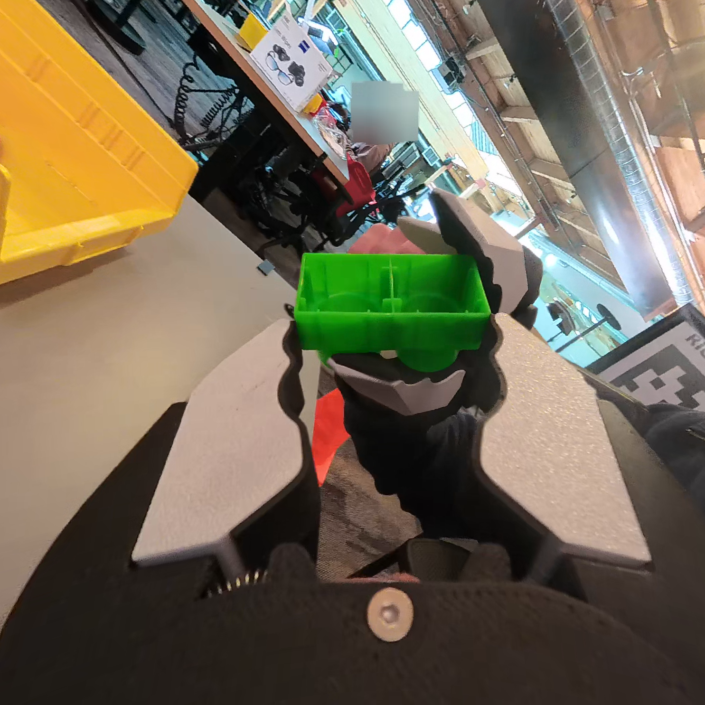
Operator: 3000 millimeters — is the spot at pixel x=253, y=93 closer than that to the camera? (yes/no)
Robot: Yes.
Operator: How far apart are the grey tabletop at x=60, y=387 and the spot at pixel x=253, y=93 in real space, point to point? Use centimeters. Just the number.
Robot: 153.5
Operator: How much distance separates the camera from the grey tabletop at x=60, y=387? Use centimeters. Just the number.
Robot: 27.0
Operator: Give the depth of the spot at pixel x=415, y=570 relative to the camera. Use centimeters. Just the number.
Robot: 32.0
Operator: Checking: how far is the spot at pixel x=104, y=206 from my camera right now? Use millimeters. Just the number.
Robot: 406
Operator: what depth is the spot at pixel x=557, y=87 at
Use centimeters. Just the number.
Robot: 346.9
